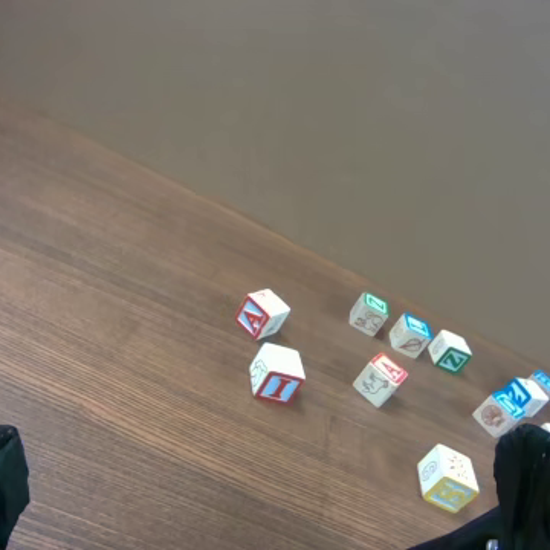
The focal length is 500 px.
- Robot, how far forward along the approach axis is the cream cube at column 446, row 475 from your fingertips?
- 17.8 cm.
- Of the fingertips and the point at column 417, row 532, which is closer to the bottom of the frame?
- The point at column 417, row 532.
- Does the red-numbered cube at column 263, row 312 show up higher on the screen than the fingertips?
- Yes.
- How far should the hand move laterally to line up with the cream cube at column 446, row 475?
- 12.3 cm right.
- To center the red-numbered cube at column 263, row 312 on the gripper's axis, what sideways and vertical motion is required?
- 0.6 cm left, 13.6 cm down.
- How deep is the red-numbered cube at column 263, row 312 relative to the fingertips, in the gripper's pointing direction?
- 28.7 cm.
